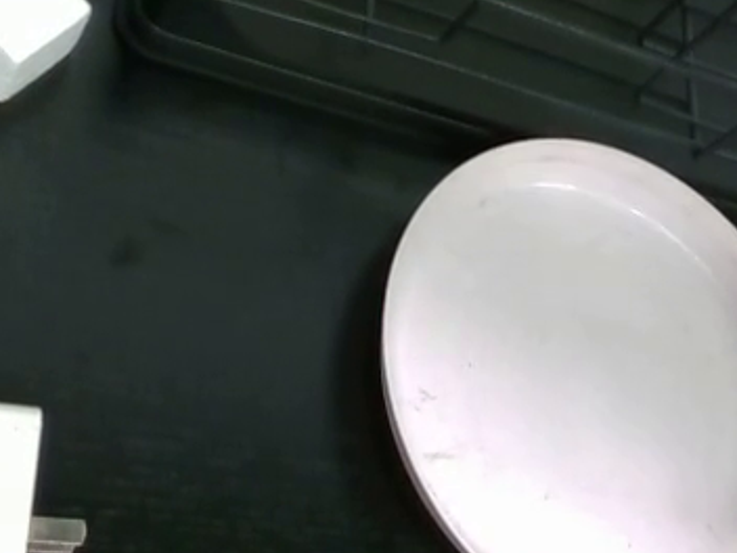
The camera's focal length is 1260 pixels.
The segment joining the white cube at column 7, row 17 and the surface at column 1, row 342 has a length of 10.6 cm.
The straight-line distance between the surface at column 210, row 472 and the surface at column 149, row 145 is 12.0 cm.
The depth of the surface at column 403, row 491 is 43.7 cm.
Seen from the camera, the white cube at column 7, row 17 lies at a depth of 41.9 cm.
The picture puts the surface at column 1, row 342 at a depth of 40.3 cm.
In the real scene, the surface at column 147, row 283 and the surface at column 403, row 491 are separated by 11.2 cm, point to point.
